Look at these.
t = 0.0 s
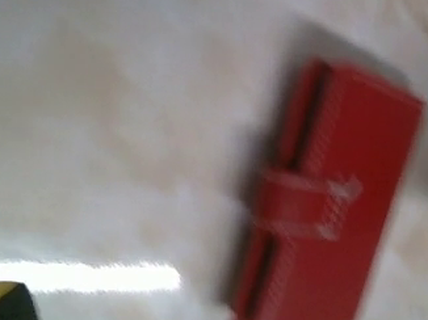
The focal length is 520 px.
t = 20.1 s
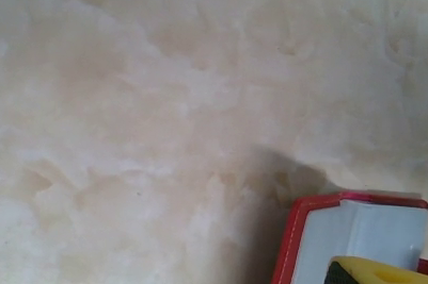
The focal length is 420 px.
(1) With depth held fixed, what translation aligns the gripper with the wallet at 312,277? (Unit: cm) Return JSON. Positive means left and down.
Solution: {"left_cm": -8.3, "down_cm": 10.0}
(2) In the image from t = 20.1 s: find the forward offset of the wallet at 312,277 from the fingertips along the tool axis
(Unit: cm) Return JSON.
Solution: {"answer_cm": 9.4}
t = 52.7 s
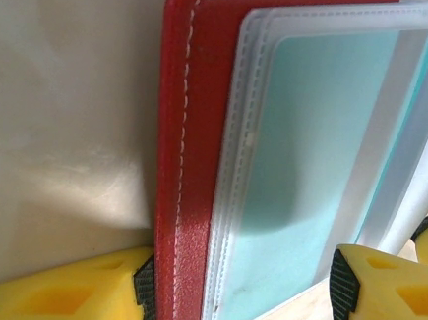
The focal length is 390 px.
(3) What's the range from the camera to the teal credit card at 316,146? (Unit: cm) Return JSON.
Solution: {"answer_cm": 8.8}
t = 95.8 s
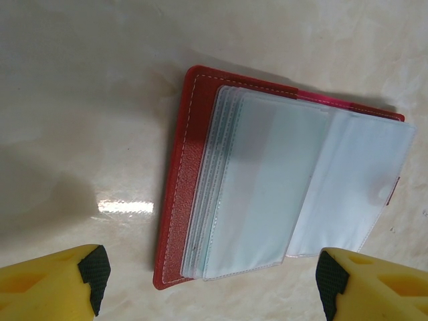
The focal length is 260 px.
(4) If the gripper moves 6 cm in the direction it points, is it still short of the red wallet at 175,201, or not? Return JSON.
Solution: {"answer": false}
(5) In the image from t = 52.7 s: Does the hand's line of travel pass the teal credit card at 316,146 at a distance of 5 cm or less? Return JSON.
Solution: {"answer": true}
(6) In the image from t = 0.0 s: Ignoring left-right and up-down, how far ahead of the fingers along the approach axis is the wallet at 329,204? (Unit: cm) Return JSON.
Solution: {"answer_cm": 8.6}
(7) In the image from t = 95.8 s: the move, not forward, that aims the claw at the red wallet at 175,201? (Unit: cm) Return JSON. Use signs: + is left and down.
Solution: {"left_cm": 1.6, "down_cm": -0.7}
